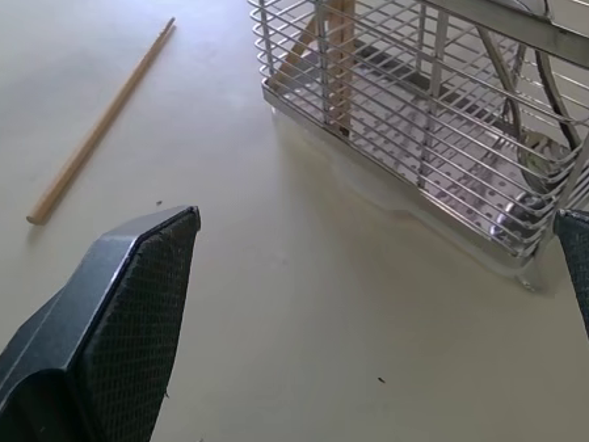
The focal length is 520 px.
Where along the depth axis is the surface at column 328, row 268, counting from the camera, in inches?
10.6 in, roughly.
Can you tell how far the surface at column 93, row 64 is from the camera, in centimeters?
It's 41.1 cm away.
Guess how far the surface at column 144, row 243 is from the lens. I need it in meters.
Roughly 0.078 m from the viewpoint.
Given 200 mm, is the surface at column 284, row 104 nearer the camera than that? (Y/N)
N.
